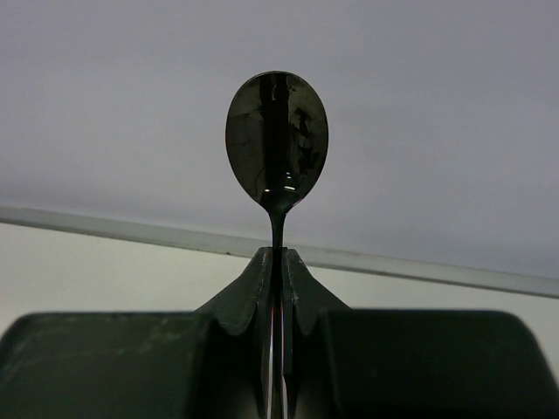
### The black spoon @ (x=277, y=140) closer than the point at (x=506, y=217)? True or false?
True.

